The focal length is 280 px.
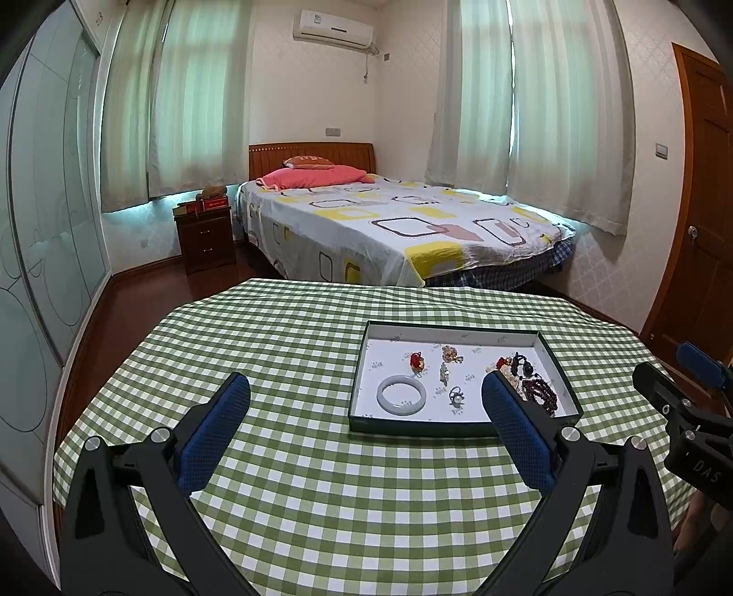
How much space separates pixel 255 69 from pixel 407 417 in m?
2.849

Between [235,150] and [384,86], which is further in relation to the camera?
[384,86]

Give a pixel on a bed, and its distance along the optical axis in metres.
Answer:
(389, 229), 0.909 metres

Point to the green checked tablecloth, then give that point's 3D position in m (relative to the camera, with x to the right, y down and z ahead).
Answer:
[321, 458], at (-0.054, 0.192, 0.293)

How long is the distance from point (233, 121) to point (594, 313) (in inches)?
121.50

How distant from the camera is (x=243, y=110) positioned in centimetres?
182.9

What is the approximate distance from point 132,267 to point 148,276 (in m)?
0.215

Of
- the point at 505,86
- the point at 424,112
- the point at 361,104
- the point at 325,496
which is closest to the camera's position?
the point at 325,496

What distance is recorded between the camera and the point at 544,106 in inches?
48.96

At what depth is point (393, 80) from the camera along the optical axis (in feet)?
7.495

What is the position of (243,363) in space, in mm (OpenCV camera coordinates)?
(-207, 112, 433)

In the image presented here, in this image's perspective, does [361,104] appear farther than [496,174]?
Yes

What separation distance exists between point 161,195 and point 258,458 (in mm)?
2342

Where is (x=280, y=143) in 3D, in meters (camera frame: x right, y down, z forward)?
(-0.812, -1.440, 2.300)

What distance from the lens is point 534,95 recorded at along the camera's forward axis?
1269mm

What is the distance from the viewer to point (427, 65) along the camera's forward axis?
6.267 feet

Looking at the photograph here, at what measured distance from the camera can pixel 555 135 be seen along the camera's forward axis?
126.3 centimetres

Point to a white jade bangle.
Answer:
[402, 394]

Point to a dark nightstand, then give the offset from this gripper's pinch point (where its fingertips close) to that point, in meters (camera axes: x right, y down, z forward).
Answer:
(206, 242), offset (-1.250, -0.453, 1.803)

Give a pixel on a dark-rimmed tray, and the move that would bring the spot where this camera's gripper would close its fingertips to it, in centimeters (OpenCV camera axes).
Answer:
[462, 422], offset (11.5, 11.6, 16.8)

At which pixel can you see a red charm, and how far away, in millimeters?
(417, 360), 436 millimeters

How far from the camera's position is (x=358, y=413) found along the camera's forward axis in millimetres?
355

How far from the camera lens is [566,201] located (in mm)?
1351
